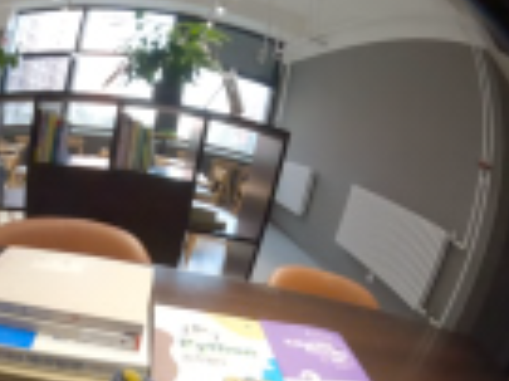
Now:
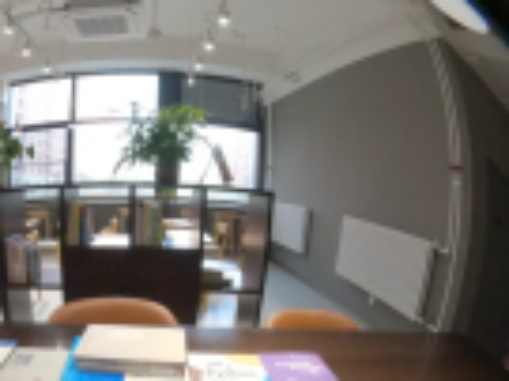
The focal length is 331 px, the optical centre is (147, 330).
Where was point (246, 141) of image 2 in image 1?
[258, 94]
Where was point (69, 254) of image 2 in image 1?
[36, 172]
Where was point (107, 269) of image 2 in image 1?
[78, 193]
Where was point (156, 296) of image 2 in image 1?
[130, 226]
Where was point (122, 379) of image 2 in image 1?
[32, 340]
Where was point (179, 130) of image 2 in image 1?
[188, 46]
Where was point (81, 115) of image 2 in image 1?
[86, 46]
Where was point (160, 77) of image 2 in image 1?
[176, 18]
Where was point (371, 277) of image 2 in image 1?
[374, 253]
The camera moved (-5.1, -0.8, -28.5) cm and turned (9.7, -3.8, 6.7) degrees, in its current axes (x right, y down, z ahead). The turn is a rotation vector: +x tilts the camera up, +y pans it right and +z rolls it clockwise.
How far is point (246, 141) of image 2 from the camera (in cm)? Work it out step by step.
Same point in image 1: (258, 94)
Lens distortion: too large to triangulate
Estimated depth ≈ 506.8 cm
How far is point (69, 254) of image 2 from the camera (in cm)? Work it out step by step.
Same point in image 1: (36, 172)
Lens distortion: too large to triangulate
Estimated depth ≈ 169.1 cm
